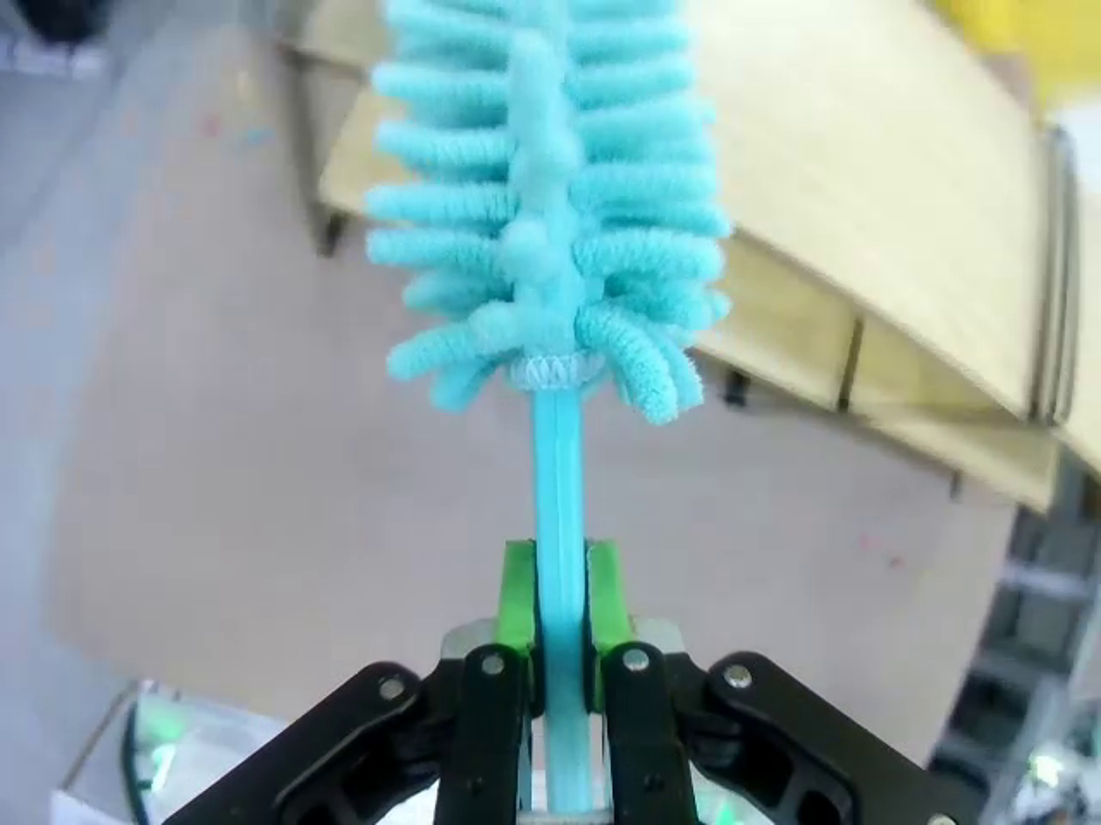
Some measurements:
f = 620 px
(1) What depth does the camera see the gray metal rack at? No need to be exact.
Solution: About 130 centimetres.
